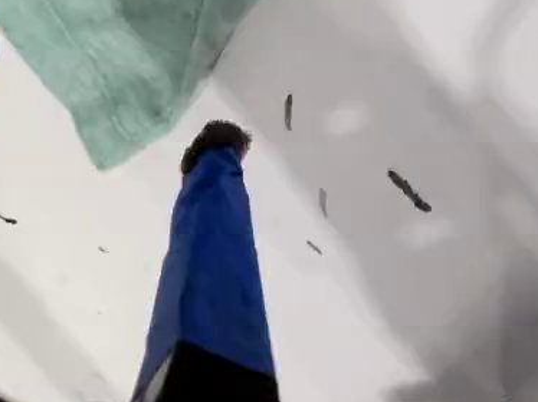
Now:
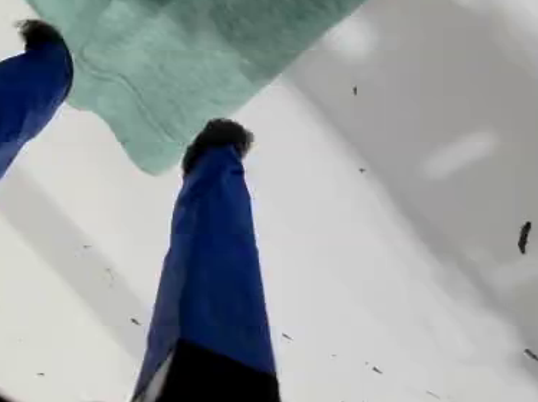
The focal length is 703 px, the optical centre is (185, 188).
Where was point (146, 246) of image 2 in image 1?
out of view
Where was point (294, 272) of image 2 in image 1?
[92, 185]
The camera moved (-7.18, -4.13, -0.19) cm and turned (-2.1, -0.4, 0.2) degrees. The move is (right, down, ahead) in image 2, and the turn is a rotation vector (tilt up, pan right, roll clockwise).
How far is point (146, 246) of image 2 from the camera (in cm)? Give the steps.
Match in image 1: out of view, so can't triangulate
Estimated depth: about 28.7 cm
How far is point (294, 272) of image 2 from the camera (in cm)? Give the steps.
Match in image 1: (92, 185)
Lens distortion: small
Without the rotation = (92, 185) rotated by (2.1, 0.4, -0.2) degrees = (97, 160)
Shift in x = 97 - 294 = -197 px
Pixels from centre = 97 - 185 = -88 px
Depth = (focal length * move right - pixels from centre * move ahead) / shift = (703 * (-7.18) - (-88) * (-0.19)) / (-197) = (-5047.54 - 16.72) / (-197) = -5064.26 / (-197) = 25.7 cm
